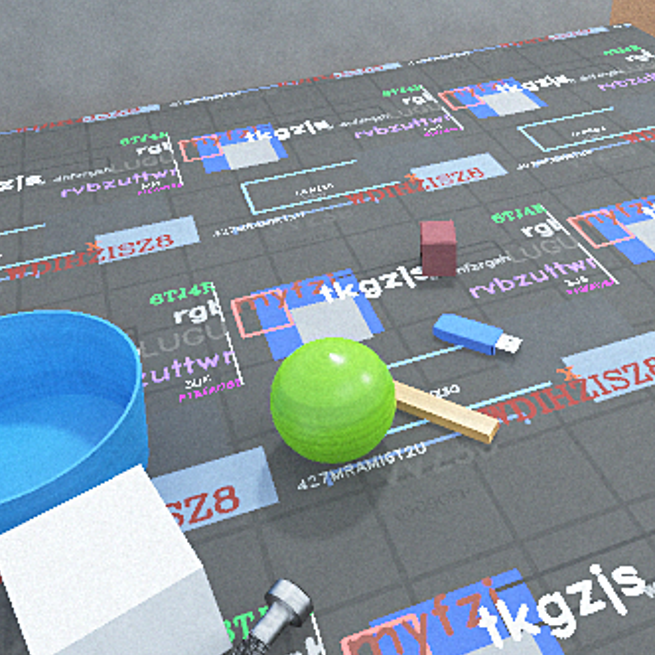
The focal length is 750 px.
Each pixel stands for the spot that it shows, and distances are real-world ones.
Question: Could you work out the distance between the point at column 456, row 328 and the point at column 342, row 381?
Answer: 0.115 m

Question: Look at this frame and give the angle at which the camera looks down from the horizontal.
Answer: 40°

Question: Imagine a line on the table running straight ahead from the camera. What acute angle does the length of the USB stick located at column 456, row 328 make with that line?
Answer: 53°

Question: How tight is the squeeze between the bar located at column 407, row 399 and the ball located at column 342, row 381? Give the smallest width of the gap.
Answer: 0.011 m

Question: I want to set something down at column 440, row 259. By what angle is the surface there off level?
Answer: 90°

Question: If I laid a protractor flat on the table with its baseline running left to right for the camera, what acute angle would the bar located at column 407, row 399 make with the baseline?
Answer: 34°

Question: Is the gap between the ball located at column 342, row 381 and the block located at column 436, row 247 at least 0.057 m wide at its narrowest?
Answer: yes

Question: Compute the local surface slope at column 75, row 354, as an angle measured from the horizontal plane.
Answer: 80°

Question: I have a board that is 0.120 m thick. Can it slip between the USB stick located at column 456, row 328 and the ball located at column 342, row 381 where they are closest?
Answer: no

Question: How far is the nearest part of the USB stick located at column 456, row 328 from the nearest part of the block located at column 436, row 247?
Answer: 0.045 m

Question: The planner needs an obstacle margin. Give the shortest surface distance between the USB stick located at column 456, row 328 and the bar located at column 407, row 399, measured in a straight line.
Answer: 0.047 m

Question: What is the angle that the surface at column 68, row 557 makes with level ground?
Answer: 0°

